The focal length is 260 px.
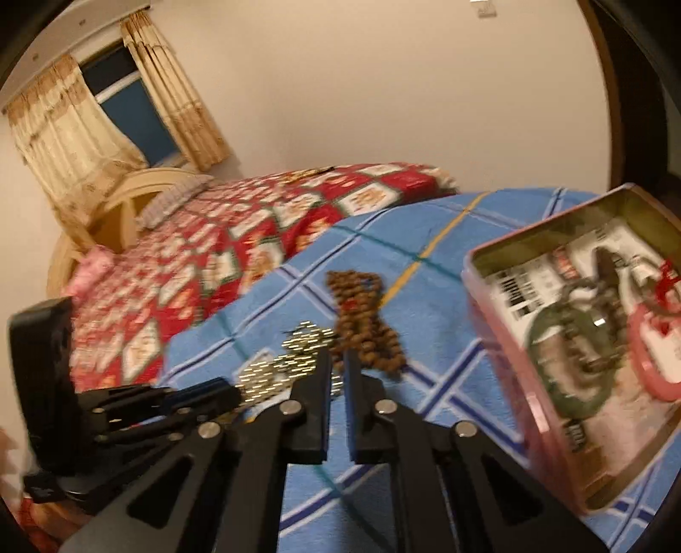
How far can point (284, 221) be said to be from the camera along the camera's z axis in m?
0.370

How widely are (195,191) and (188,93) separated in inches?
36.11

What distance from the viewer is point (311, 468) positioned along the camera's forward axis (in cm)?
12.2

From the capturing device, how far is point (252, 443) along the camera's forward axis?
6.3 centimetres

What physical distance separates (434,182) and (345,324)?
1.144 ft

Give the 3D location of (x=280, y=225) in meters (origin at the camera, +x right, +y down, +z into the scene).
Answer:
(-0.075, -0.094, 0.365)

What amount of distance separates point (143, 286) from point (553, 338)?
2.414ft

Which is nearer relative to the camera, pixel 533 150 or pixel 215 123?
pixel 533 150

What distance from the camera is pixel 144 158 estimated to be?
1437mm

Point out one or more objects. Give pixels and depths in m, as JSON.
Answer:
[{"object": "brown beads", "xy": [362, 319], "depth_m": 0.166}, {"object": "metallic beads", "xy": [298, 362], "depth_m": 0.179}]

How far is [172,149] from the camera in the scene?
1544 mm

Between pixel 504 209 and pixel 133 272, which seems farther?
pixel 133 272

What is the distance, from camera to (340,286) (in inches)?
7.69

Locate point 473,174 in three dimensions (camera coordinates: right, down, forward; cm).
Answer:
(69.2, -57.0, 104.9)

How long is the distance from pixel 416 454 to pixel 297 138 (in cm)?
206.6

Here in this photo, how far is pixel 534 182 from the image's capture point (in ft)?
2.721

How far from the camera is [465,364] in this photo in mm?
132

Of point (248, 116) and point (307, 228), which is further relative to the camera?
point (248, 116)
